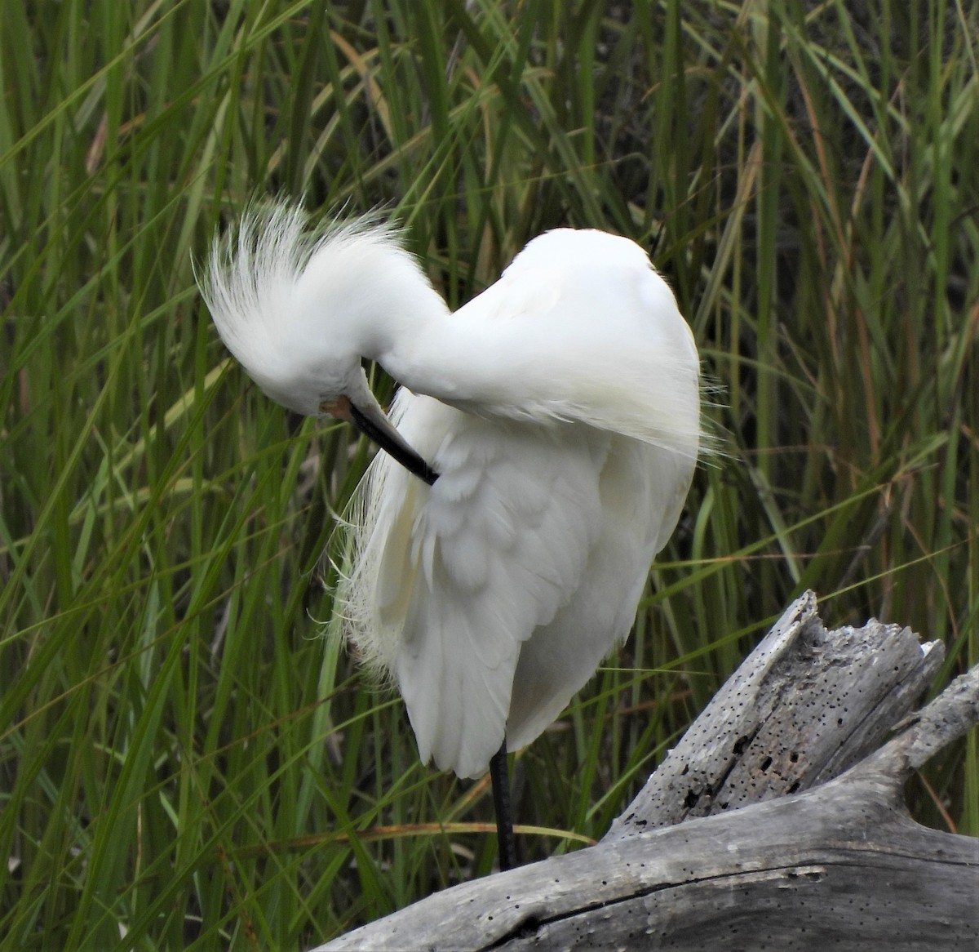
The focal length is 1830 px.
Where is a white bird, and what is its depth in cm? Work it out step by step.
Position in the image: (491, 452)
Edges: (374, 222), (574, 687)
Size in pixels = sqrt((574 - 374)**2 + (687 - 222)**2) = 506 px
Actual size ~ 32.0 cm
Depth = focal length * actual size / size in pixels = 1830 * 32.0 / 506 = 115.7 cm
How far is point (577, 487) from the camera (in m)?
1.172
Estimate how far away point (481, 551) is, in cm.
118.2
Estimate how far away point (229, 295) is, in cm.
106.6
